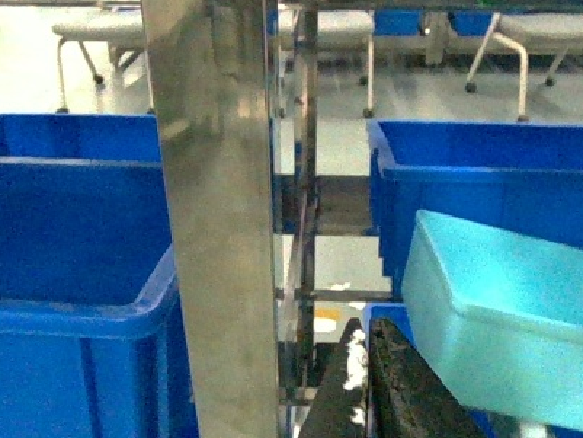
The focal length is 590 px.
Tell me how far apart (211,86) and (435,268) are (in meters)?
0.414

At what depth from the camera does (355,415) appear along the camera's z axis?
7.5 centimetres

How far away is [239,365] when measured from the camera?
245mm

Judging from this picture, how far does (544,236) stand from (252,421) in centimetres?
56.4

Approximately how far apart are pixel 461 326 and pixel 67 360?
0.299 metres

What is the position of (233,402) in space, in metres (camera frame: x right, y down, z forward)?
(-0.025, 0.079, 0.257)

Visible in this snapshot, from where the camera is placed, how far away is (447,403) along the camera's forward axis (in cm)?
7.7

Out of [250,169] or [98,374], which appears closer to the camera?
[250,169]

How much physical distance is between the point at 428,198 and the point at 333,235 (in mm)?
374

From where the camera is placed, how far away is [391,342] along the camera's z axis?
0.300 ft

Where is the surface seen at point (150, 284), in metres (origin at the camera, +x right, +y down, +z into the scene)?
(-0.092, 0.042, 0.387)

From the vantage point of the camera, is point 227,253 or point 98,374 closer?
point 227,253

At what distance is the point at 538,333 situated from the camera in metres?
0.475

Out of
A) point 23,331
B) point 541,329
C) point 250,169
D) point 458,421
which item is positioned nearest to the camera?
point 458,421

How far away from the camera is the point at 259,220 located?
206 mm

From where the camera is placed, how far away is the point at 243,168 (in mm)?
195

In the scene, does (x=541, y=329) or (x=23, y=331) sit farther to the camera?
(x=541, y=329)

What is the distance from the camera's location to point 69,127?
3.493 feet

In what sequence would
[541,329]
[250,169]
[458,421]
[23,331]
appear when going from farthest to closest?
[541,329] → [23,331] → [250,169] → [458,421]

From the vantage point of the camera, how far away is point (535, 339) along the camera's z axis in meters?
0.478

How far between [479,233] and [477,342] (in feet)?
0.780

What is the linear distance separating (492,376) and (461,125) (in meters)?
0.605

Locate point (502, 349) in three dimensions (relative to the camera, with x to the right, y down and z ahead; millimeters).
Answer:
(175, 109, 485)
